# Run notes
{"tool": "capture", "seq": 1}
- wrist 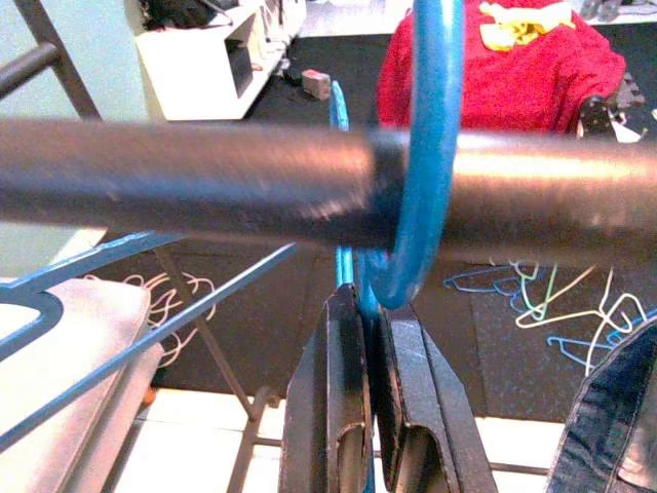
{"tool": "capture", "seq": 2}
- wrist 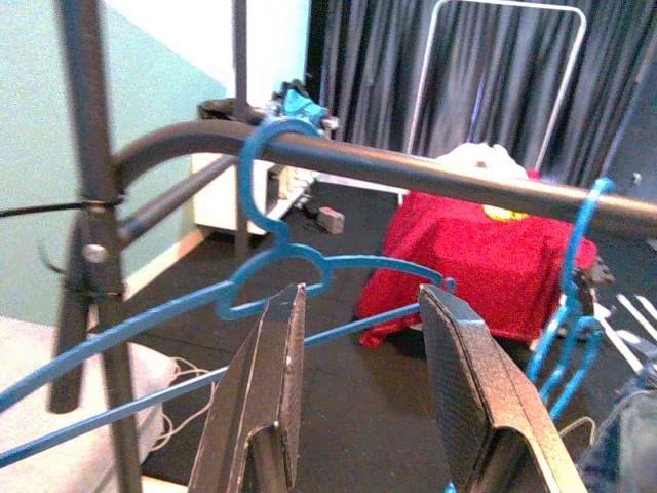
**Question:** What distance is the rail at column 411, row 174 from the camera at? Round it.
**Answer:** 21cm

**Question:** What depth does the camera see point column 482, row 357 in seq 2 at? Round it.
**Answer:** 8cm

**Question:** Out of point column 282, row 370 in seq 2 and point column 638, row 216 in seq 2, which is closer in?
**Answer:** point column 282, row 370 in seq 2

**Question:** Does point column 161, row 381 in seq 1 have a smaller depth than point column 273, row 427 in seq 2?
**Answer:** no

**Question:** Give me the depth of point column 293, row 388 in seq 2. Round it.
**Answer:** 8cm

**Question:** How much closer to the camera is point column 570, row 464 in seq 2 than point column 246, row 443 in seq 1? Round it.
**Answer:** 75cm

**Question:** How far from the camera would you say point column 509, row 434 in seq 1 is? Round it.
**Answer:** 90cm

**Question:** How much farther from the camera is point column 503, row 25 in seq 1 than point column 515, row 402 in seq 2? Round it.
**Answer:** 114cm

